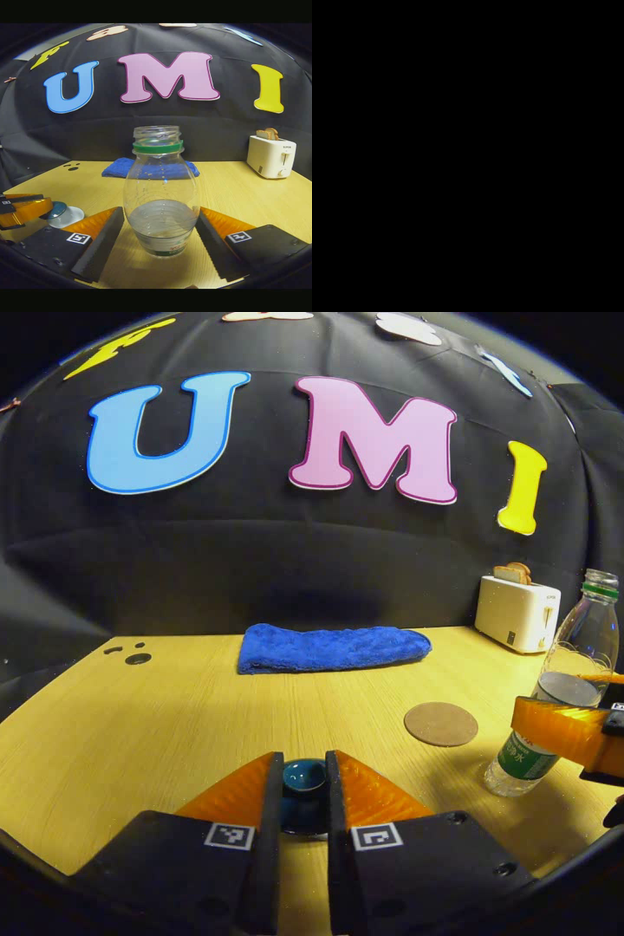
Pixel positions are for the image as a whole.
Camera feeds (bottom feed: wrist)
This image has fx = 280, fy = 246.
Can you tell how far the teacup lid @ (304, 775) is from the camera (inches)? 4.7
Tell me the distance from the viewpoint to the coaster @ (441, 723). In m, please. 0.299
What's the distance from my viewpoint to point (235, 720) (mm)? 325
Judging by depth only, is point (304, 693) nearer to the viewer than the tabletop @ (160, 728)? Nope.
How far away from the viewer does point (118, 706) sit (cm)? 32.1
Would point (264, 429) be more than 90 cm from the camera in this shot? Nope.
